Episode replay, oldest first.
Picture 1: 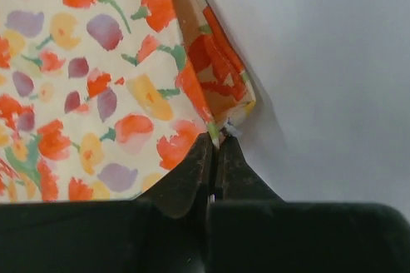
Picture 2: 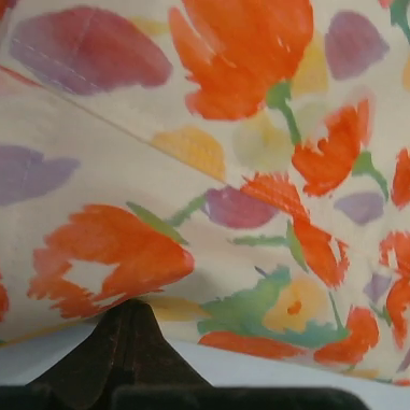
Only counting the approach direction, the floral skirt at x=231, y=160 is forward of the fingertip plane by 3 centimeters.
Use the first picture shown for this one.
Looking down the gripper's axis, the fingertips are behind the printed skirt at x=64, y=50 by 6 centimeters.
